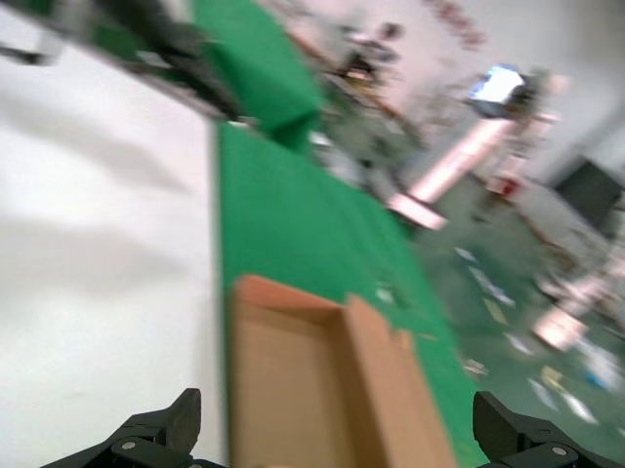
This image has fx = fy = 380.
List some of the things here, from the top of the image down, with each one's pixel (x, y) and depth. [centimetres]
1. green cloth: [270, 79], 135.7 cm
2. black screen: [589, 190], 571.4 cm
3. green cloth: [284, 219], 76.9 cm
4. open cardboard box: [317, 382], 52.7 cm

